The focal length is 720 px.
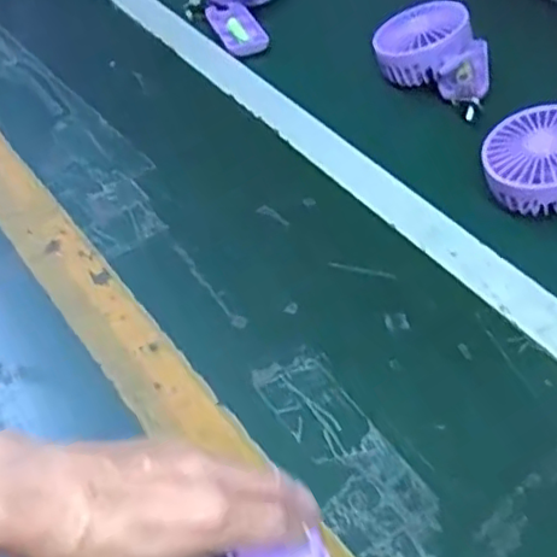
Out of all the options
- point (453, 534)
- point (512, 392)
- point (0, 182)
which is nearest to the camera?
point (453, 534)

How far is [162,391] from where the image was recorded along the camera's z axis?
45.1 cm

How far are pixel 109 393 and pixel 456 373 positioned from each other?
0.223 metres

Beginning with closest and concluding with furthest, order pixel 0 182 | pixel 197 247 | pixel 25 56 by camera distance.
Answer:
1. pixel 197 247
2. pixel 0 182
3. pixel 25 56

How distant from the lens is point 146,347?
1.560ft

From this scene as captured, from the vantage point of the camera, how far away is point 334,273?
51.9 cm

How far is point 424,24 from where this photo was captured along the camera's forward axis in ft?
2.276

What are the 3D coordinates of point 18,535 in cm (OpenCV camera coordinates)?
(-10.2, 10.1, 27.4)

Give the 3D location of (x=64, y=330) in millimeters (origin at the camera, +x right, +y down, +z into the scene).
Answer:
(-146, 36, 482)

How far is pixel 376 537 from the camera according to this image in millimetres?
385

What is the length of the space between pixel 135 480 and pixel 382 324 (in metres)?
0.237

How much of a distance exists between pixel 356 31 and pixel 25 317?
0.603m

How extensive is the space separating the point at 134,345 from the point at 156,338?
16 mm

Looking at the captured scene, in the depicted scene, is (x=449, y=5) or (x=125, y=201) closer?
(x=125, y=201)

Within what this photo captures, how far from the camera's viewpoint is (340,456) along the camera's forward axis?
16.42 inches

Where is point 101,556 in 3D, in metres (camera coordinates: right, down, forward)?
(-0.071, 0.112, 0.283)

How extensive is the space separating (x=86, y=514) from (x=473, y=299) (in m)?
0.318

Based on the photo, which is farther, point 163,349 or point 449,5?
point 449,5

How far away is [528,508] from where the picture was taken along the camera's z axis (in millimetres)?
399

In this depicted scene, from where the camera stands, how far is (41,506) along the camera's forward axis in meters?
0.281

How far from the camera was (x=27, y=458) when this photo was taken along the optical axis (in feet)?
0.961

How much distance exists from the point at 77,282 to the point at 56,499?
256 millimetres
